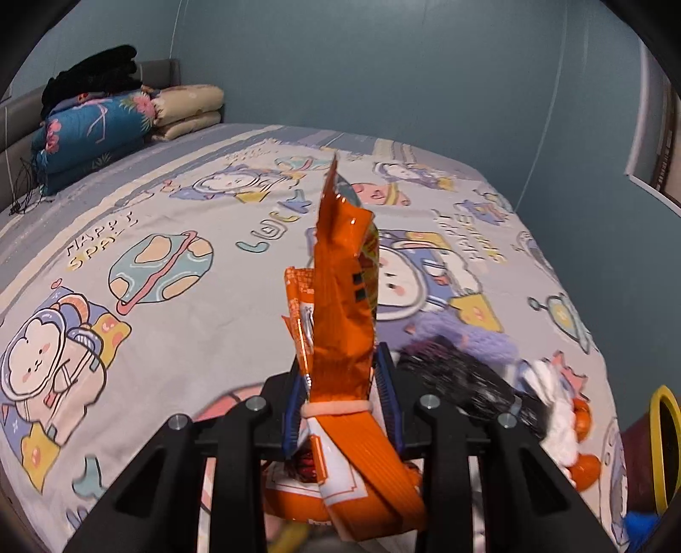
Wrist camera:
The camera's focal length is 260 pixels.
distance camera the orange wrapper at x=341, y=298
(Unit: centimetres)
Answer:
7.4 cm.
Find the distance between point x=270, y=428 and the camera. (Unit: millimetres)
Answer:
70 mm.
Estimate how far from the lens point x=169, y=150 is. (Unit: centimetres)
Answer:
82.8 cm.
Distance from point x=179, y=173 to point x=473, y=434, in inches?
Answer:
32.3 in.
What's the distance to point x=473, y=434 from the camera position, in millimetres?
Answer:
63 mm.
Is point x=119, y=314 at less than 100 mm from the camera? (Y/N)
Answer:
N.
